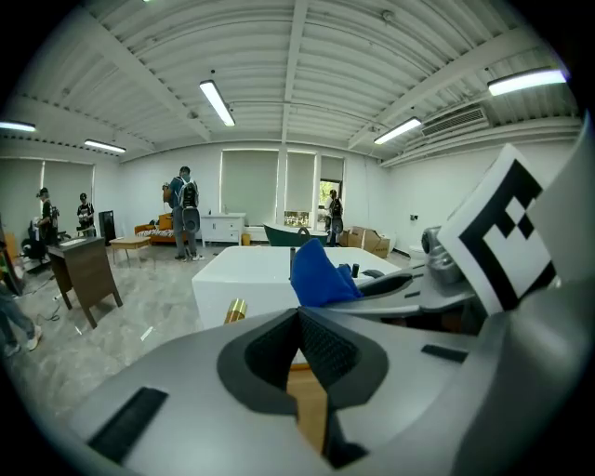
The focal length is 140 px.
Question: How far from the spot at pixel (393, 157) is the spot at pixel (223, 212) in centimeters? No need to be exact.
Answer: about 485 cm

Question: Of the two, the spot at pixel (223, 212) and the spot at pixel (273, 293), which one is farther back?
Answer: the spot at pixel (223, 212)

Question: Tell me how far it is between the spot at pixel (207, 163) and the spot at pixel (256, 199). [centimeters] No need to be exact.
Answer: about 161 cm

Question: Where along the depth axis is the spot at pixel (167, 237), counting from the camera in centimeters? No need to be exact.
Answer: about 270 cm

